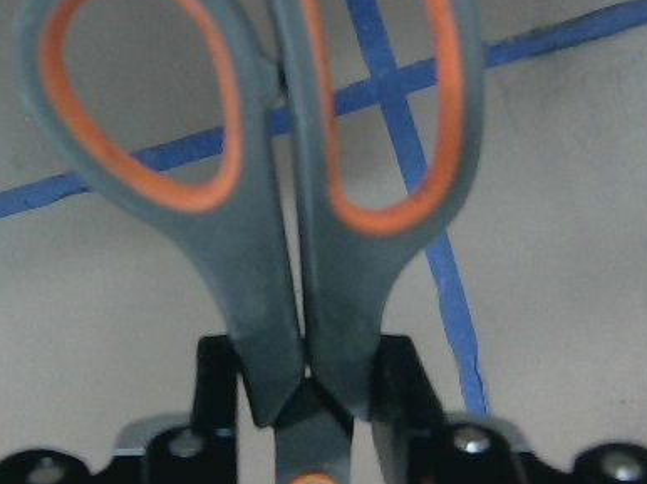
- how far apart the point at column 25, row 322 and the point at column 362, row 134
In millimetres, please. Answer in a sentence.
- A string stretched from the point at column 25, row 322 to the point at column 362, row 134 would measure 151 mm.
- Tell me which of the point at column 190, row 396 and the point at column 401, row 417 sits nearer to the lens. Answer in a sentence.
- Between the point at column 190, row 396 and the point at column 401, row 417, the one that comes first in depth is the point at column 401, row 417.
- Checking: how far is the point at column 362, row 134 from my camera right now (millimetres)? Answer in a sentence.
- From the lens, the point at column 362, row 134 is about 286 mm away.
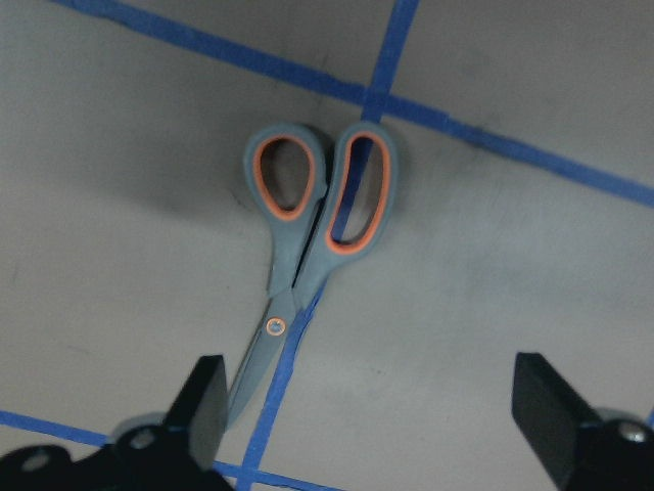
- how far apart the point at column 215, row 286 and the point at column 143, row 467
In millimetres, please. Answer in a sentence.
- A string stretched from the point at column 215, row 286 to the point at column 143, row 467 would measure 159 mm.
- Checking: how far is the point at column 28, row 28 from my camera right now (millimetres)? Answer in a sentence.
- From the lens, the point at column 28, row 28 is about 213 mm away.
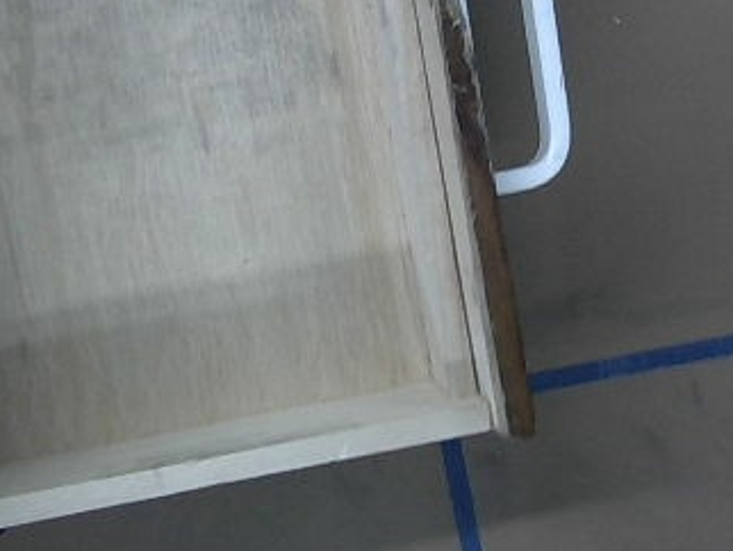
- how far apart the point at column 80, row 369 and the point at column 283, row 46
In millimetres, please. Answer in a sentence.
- A string stretched from the point at column 80, row 369 to the point at column 283, row 46 would measure 135 mm.
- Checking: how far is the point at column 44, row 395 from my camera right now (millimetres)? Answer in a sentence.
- From the lens, the point at column 44, row 395 is about 380 mm away.
